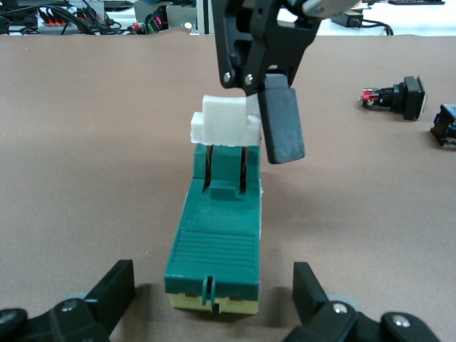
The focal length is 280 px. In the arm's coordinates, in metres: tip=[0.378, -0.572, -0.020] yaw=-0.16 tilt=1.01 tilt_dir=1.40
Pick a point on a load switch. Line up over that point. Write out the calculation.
Load switch: pixel (217, 235)
Where the gripper would land: (212, 278)
Offset right in the image ≈ 0.005 m
Offset up in the image ≈ 0.000 m
Image right, in the arm's axes = (cos(yaw), sin(yaw)) = (cos(-0.16), sin(-0.16)) = (0.987, -0.159)
Image up, in the arm's axes = (-sin(yaw), cos(yaw)) = (0.159, 0.987)
Move = offset right × image right + offset up × image up = 0.005 × (0.987, -0.159) + 0.000 × (0.159, 0.987) = (0.005, -0.001) m
New position = tip + move = (0.378, -0.572) + (0.005, -0.001) = (0.383, -0.573) m
Distance to move = √(0.005² + (-0.001)²) = 0.005 m
Lined up before moving (within 0.02 m)? 0.005 < 0.02, so yes
